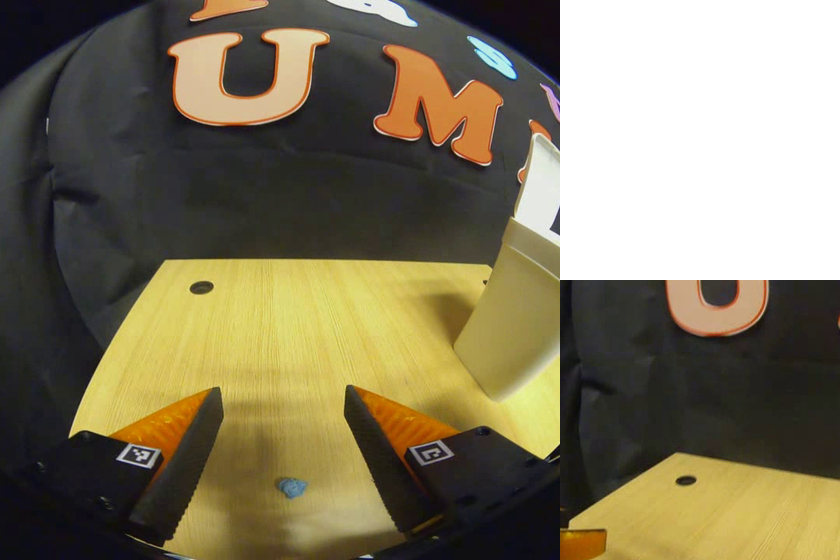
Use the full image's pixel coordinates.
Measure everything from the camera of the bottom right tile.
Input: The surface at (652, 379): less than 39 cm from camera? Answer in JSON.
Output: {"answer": false}
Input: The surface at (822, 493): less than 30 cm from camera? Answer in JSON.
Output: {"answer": false}
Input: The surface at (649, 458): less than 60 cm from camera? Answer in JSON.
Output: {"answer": false}
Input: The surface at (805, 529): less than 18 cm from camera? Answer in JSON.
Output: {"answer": false}
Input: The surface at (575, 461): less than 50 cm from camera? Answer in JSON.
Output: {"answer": false}
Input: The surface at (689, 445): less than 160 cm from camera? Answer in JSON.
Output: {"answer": true}
